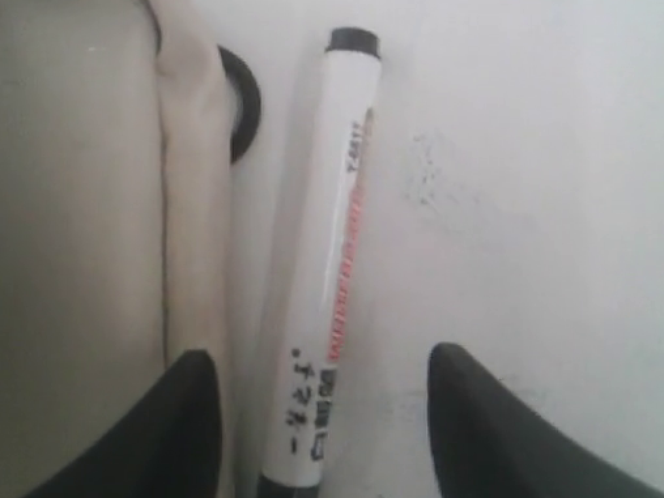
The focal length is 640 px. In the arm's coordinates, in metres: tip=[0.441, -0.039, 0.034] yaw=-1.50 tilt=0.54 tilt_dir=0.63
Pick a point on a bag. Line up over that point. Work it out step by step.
Bag: at (66, 116)
Going straight down, the gripper lands at: (351, 386)
Offset right in the picture: about -0.060 m
Offset up in the picture: about 0.059 m
Picture right, in the arm's axes = (cos(yaw), sin(yaw)) = (cos(-1.50), sin(-1.50)) = (0.071, -0.997)
Picture up, in the arm's axes = (-sin(yaw), cos(yaw)) = (0.997, 0.071)
Move = offset right * picture right + offset up * picture up = -0.060 * (0.071, -0.997) + 0.059 * (0.997, 0.071) = (0.055, 0.064) m
Target = tip + move = (0.441, -0.039) + (0.055, 0.064) = (0.496, 0.025) m
Distance to move = sqrt(0.055^2 + 0.064^2) = 0.084 m
Lined up already (within 0.02 m)? 0.084 >= 0.02, so no
